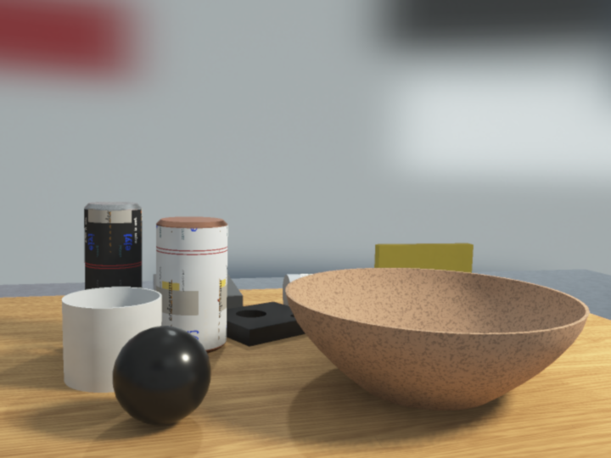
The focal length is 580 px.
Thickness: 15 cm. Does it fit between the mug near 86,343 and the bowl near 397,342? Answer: no
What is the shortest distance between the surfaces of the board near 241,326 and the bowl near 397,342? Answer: approx. 7 cm
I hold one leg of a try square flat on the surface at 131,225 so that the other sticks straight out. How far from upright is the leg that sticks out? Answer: approx. 90°
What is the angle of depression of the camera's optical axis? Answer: approx. 6°
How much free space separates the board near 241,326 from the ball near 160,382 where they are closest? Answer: approx. 14 cm
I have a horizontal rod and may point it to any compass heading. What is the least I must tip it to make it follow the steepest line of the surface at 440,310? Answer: approx. 50°
